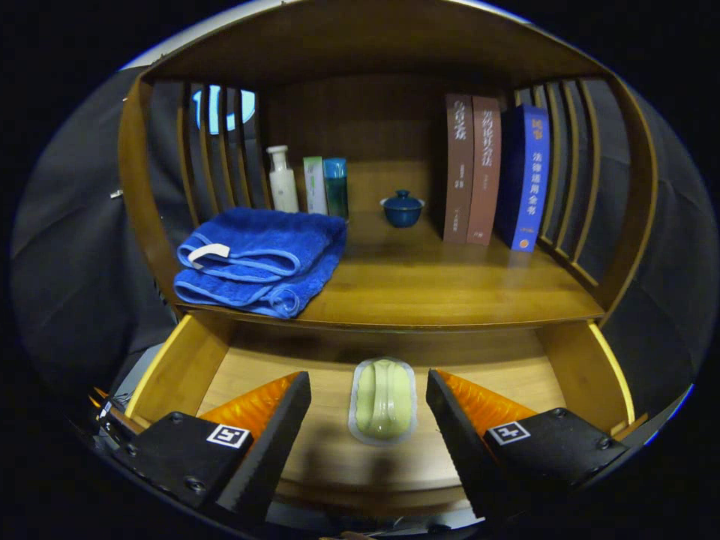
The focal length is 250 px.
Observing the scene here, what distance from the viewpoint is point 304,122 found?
0.417m

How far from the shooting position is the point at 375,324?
0.209 m

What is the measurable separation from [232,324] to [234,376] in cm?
9.9

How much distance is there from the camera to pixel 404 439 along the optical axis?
19.4 cm

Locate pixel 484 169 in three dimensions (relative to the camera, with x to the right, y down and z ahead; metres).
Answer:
(0.170, -0.161, 0.282)

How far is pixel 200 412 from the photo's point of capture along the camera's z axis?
0.217 m

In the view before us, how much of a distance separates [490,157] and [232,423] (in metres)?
0.394

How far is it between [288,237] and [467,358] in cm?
28.3

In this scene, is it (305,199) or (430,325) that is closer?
(430,325)

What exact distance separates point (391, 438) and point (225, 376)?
242mm

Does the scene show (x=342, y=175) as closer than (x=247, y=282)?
No

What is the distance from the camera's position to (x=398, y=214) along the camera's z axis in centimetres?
38.2

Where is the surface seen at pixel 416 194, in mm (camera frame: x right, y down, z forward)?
(116, -180, 479)

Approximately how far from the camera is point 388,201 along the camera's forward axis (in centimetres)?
40.3

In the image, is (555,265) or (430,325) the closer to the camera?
(430,325)

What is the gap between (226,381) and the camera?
27.1 cm

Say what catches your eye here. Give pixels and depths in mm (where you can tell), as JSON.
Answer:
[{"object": "clear wrapper", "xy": [383, 401]}, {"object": "wooden countertop", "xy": [423, 289], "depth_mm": 251}, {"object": "folded blue towel", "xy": [262, 259], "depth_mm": 234}, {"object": "white bottle", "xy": [282, 180], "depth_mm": 380}, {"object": "drawer", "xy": [183, 367], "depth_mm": 218}, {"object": "small blue lidded cup", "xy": [402, 208], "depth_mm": 370}]

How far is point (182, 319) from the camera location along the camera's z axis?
243 millimetres
